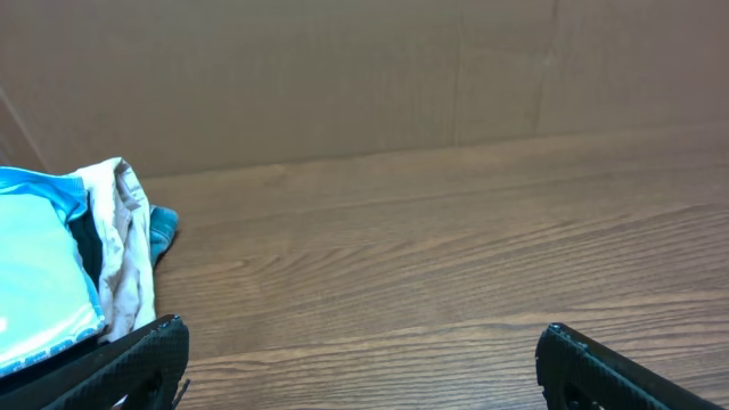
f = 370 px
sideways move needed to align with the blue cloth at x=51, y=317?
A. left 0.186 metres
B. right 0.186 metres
A.
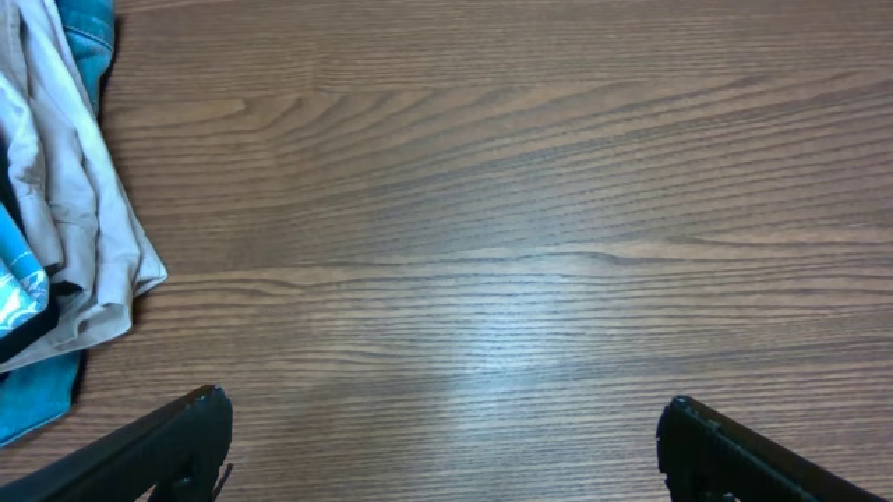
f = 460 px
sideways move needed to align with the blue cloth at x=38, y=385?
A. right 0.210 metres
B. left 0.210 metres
B.
